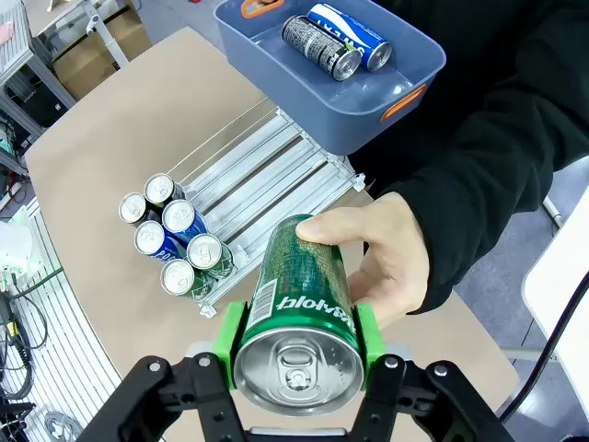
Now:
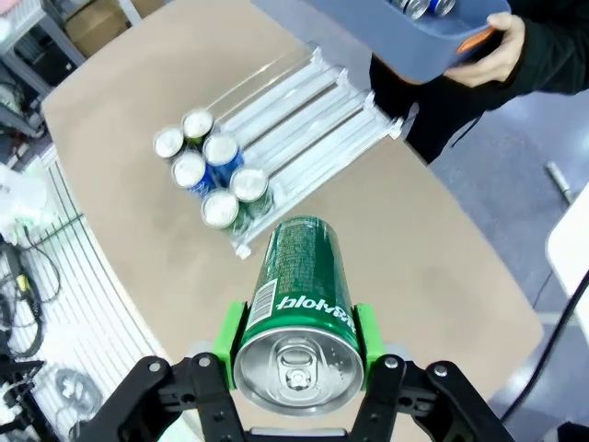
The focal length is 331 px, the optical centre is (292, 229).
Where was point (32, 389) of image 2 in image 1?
[24, 428]
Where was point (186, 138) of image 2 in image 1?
[149, 203]
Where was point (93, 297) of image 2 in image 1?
[77, 346]
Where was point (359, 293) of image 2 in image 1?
hidden
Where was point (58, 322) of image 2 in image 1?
[46, 368]
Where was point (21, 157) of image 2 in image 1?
[14, 196]
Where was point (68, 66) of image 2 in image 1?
[57, 107]
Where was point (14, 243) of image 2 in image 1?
[2, 290]
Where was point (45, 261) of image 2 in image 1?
[33, 308]
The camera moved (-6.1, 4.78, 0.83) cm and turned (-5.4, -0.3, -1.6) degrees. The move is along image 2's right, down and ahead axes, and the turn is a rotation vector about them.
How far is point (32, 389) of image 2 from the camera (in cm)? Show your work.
In image 1: (24, 428)
Lens distortion: too large to triangulate
Depth ≈ 64.9 cm
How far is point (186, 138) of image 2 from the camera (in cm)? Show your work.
In image 1: (149, 203)
Lens distortion: too large to triangulate
Depth ≈ 49.1 cm
